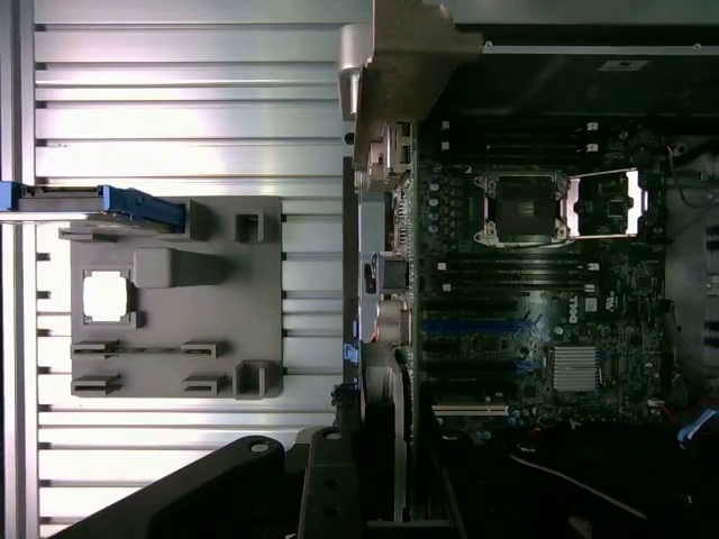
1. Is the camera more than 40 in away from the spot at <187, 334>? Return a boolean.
false
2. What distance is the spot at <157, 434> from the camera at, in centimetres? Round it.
46 cm
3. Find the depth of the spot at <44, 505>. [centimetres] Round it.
47 cm
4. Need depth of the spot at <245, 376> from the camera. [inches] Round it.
17 in
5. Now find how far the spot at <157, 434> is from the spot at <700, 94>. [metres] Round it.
0.61 m
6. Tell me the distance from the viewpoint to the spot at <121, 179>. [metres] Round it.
0.46 m
